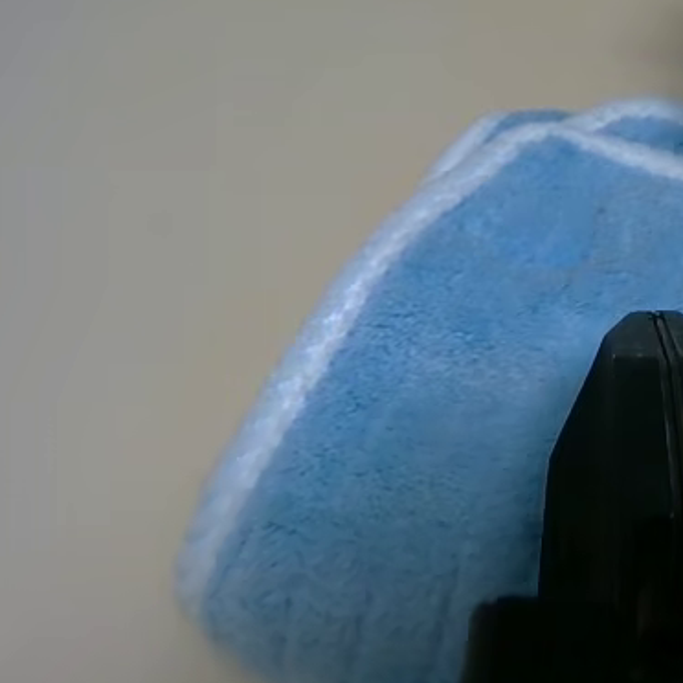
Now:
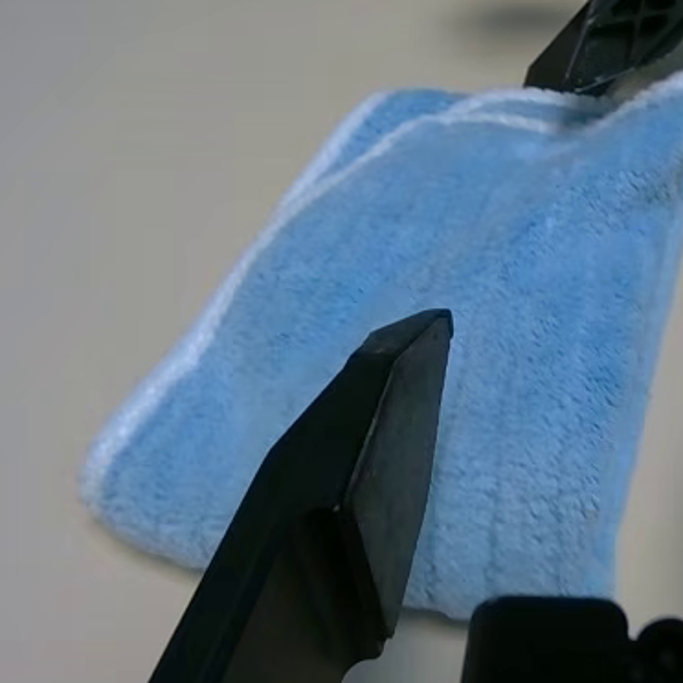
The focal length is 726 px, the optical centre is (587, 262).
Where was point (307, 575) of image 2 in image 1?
on the gripper
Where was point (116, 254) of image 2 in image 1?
[178, 351]
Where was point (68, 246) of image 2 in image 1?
[124, 333]
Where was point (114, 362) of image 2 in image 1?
[173, 527]
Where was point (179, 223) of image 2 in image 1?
[252, 311]
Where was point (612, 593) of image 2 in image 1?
out of view
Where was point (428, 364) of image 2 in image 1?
on the gripper
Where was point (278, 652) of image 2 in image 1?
on the gripper
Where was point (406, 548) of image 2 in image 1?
on the gripper
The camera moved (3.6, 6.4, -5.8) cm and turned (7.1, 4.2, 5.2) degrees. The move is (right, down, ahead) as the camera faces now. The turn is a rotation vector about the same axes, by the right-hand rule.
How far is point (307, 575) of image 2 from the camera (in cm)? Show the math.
Match in image 1: it moves with the camera, so can't triangulate
Depth by eye ≈ 7.1 cm
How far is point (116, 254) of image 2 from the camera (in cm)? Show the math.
Match in image 1: (178, 351)
Lens distortion: small
Corrected for the turn = (178, 351) rotated by (-7.1, -4.2, -5.2) degrees = (107, 493)
Parallax in y = 493 - 254 = 239 px
Pixels from centre = 493 - 262 = 231 px
Depth = (focal length × move down - pixels from centre × move ahead) / parallax = (726 × 6.4 - 231 × (-5.8)) / 239 = (4646.4 - (-1339.8)) / 239 = 5986.2 / 239 = 25.0 cm
